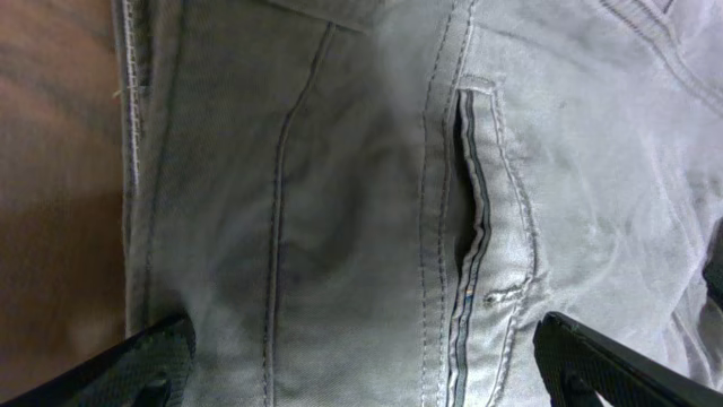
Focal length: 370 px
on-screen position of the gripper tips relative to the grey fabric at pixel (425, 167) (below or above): below
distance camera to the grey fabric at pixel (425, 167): 14.0 centimeters
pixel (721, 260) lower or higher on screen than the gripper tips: higher
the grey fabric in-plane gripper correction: 2.4 centimeters right and 2.3 centimeters up
